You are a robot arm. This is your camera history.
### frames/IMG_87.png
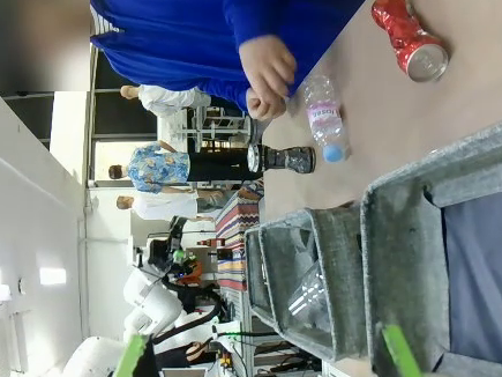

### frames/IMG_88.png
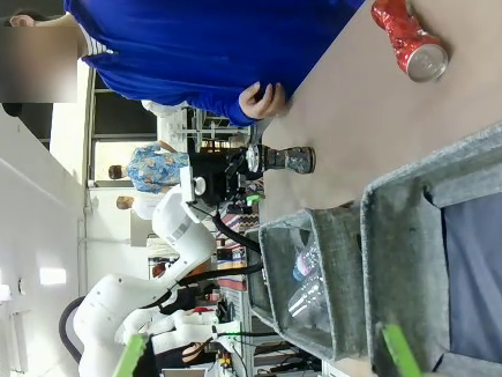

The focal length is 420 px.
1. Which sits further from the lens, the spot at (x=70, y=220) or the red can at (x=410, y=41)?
Farther: the spot at (x=70, y=220)
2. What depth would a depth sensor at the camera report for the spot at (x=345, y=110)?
2.2 ft, roughly.
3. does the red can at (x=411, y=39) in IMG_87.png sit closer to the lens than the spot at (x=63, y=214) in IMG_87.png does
Yep
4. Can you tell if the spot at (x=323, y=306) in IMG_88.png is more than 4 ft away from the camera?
Nope
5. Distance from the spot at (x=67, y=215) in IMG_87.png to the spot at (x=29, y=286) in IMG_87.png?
Estimated: 4.6 ft.
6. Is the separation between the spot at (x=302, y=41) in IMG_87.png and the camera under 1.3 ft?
Nope
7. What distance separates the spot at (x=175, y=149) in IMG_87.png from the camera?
The camera is 14.0 ft from the spot at (x=175, y=149) in IMG_87.png.
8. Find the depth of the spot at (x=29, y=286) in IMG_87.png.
Around 11.1 ft.
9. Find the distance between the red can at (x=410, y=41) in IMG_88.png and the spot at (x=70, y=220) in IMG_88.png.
Looks like 16.4 ft.
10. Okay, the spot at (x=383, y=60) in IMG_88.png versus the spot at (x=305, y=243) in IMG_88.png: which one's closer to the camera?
the spot at (x=383, y=60) in IMG_88.png
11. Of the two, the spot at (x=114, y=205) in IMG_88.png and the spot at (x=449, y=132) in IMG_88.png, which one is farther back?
The farther one is the spot at (x=114, y=205) in IMG_88.png.
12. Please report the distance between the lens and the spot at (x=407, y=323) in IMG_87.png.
The depth is 1.4 ft.
